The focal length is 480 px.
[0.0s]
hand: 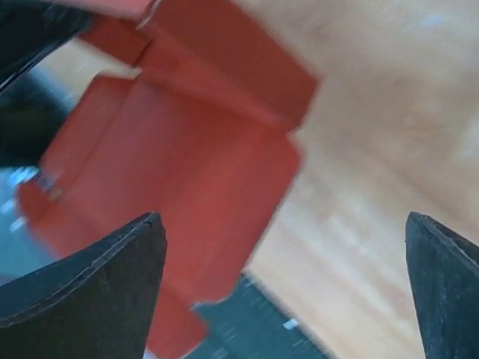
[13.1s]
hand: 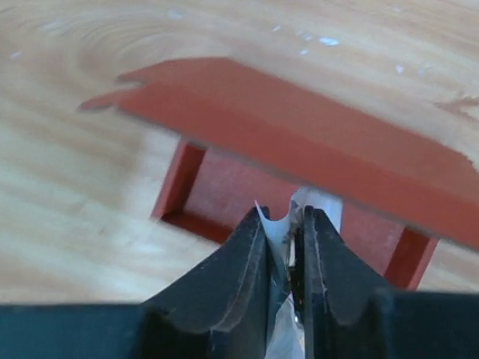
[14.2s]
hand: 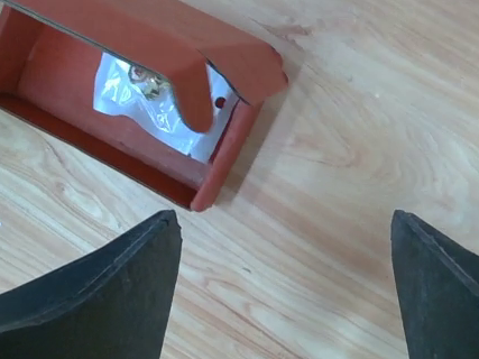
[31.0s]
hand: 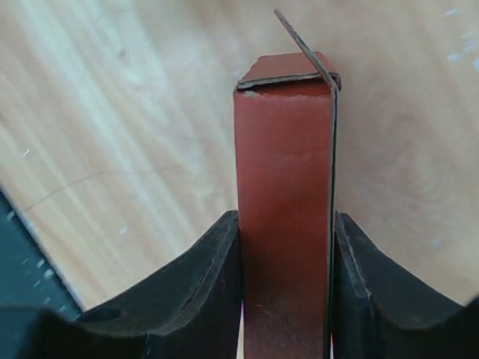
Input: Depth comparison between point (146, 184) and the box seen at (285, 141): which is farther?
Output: point (146, 184)
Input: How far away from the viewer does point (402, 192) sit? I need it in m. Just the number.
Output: 0.208
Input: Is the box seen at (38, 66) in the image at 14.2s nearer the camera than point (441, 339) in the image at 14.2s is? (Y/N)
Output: N.
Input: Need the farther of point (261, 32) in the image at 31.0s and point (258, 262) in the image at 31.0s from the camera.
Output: point (261, 32) in the image at 31.0s
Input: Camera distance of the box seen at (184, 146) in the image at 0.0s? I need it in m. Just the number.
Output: 0.223
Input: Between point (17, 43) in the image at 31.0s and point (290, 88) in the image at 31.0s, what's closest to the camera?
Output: point (290, 88) in the image at 31.0s
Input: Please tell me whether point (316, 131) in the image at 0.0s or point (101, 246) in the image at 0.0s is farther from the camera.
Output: point (316, 131) in the image at 0.0s
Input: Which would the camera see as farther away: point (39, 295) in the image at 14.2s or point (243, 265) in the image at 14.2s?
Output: point (243, 265) in the image at 14.2s
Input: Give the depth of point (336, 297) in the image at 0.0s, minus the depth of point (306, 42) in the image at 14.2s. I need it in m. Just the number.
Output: 0.087
